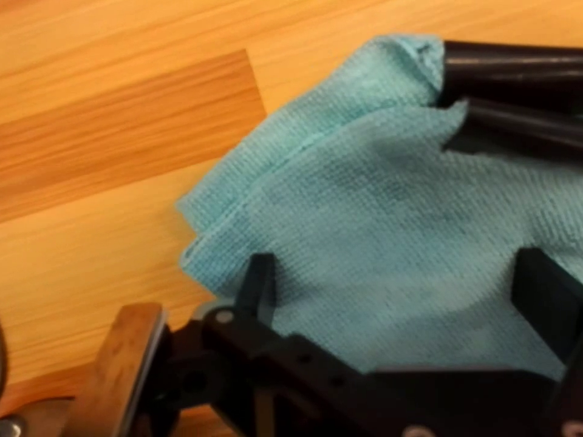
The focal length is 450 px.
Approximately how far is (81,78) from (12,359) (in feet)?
0.37

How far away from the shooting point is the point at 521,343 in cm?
15.5

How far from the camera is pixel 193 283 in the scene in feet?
0.55

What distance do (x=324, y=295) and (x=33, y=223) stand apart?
0.11m

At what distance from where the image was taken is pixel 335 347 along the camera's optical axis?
0.16 m

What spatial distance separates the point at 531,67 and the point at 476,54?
16mm

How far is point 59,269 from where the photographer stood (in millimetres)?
167

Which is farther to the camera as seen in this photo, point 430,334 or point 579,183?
point 430,334

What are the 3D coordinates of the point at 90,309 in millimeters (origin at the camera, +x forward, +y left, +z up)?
(171, 75, -34)

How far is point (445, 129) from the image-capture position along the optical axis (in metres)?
0.13

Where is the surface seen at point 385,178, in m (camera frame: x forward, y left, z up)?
(0.142, -0.030, 0.013)

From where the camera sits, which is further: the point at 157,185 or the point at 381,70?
the point at 157,185

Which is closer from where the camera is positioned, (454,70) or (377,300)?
(454,70)

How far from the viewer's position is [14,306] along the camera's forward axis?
0.564 ft

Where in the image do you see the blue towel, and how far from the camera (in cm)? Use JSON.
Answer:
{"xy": [355, 176], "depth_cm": 14.2}

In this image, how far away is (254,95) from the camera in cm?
14.7

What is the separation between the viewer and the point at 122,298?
169 mm

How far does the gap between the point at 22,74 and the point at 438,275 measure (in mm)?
153
